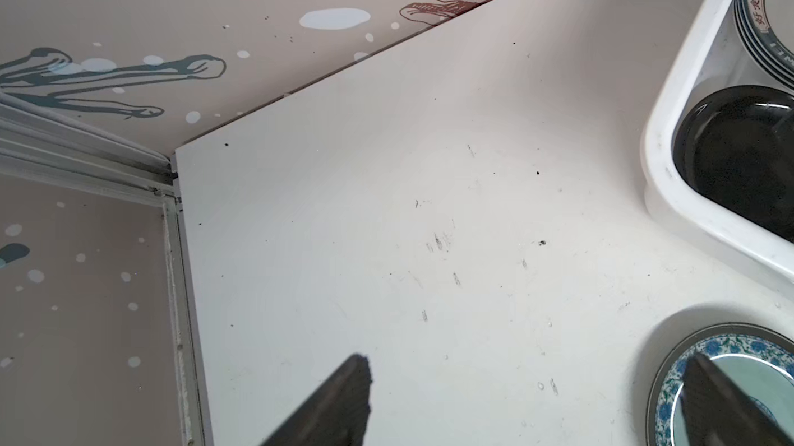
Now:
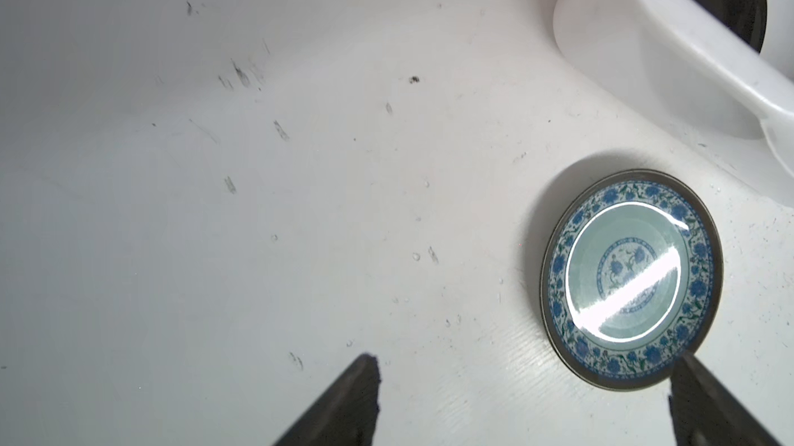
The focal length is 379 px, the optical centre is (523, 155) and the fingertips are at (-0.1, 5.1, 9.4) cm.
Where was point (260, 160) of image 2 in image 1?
[443, 299]
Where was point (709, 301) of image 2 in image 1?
out of view
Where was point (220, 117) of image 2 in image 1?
[424, 269]
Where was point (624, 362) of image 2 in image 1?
out of view
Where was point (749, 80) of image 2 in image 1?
[766, 253]
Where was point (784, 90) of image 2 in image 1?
out of view
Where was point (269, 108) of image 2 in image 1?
[451, 263]
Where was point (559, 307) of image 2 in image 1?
out of view
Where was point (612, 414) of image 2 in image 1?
out of view
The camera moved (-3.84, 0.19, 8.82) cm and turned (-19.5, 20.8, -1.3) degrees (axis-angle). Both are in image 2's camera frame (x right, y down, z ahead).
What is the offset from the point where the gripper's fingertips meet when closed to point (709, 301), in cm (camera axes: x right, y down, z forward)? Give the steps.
Match in image 1: out of view, so can't triangulate
Depth ~ 29.8 cm
Right of the camera ~ 14.6 cm
Down from the camera ~ 10.8 cm
Offset = (right, down, depth) - fingertips = (14.6, 10.8, 29.8) - (-0.1, 5.1, 9.4) = (14.7, 5.7, 20.4) cm
If I closed now, would that point be between the fingertips? no
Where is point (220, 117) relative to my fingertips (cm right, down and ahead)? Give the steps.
Match in image 1: (424, 269)
Lens distortion: small
Without the rotation = (424, 269) rotated by (19.5, -20.8, 1.3) degrees = (260, 139)
Shift in x = 260 - 220 = 40 px
Pixels from centre = 260 - 523 = -263 px
Depth = (focal length * move right - pixels from centre * move ahead) / shift = (379 * (-3.84) - (-263) * 8.82) / 40 = (-1455.36 - (-2319.66)) / 40 = 864.3 / 40 = 21.6 cm
Right of the camera ~ -17.3 cm
Down from the camera ~ -2.0 cm
Offset = (right, down, depth) - fingertips = (-17.3, -2.0, 21.6) - (-0.1, 5.1, 9.4) = (-17.2, -7.1, 12.2) cm
If I closed now, would that point be between the fingertips? no
